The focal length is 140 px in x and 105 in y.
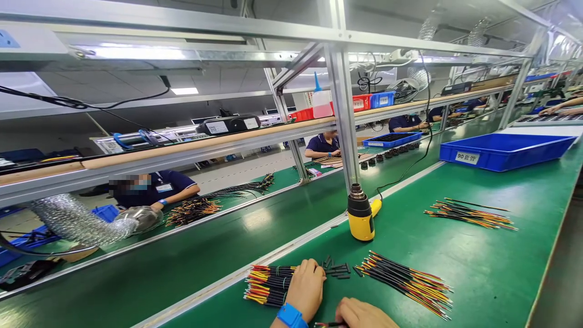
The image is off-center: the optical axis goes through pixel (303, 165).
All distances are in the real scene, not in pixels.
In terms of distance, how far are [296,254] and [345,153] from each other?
0.461 metres

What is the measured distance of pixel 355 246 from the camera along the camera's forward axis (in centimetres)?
46.0

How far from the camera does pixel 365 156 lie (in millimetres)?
1303

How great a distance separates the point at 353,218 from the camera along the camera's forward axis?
44.1 cm

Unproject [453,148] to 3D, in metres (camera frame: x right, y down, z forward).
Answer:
(0.935, -0.137, 0.902)

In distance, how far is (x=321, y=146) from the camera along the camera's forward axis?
4.724 feet

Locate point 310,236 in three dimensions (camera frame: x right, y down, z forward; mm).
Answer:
(25, 352, 535)

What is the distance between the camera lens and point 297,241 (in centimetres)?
52.1

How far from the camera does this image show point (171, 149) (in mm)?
282

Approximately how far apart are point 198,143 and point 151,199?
4.922ft

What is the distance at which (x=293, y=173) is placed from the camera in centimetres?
137.1

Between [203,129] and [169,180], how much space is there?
1.184 meters

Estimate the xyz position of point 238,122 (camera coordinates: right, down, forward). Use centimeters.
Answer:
(-15.2, -13.2, 34.0)

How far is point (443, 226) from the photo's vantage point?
47.7 centimetres

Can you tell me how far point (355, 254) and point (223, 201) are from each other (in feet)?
2.730

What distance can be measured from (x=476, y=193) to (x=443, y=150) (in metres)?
0.464

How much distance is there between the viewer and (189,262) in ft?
2.408
